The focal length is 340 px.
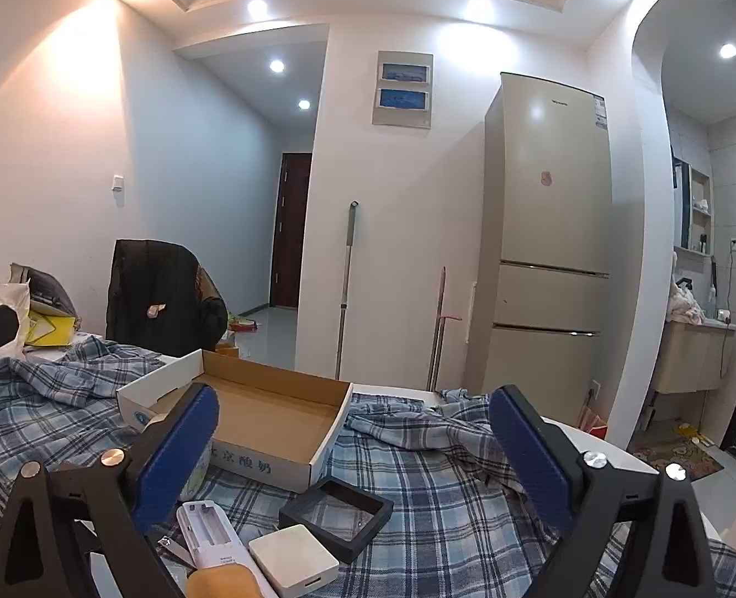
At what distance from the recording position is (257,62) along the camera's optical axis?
7.405ft

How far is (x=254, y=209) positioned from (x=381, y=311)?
272.7 centimetres

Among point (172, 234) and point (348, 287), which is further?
point (172, 234)

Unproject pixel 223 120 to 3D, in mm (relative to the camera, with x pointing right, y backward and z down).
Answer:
(-1399, -2771, -1743)

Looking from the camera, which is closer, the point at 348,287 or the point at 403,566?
the point at 403,566

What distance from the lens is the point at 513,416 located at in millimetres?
91

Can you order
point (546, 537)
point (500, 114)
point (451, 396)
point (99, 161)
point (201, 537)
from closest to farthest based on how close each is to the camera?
point (201, 537), point (546, 537), point (451, 396), point (500, 114), point (99, 161)

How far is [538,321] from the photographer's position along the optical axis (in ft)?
4.098

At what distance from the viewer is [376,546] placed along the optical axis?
0.214 metres

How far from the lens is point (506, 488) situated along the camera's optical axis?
0.939ft

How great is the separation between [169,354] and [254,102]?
3023mm

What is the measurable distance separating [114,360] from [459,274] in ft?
5.253

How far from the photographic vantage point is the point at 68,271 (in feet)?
4.466

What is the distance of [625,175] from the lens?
4.264ft

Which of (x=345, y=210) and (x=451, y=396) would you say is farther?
(x=345, y=210)

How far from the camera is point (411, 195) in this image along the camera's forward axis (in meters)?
1.723

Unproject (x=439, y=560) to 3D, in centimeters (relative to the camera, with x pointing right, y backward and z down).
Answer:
(5.8, -20.0, 20.2)

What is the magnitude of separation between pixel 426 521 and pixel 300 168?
4.699 meters

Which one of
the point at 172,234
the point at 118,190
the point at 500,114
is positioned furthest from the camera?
the point at 172,234

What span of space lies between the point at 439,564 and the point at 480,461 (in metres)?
0.135

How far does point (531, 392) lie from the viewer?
1.290m

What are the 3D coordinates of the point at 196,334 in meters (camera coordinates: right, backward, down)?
(-0.817, -1.470, 0.174)

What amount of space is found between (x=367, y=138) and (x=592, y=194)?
3.896 feet
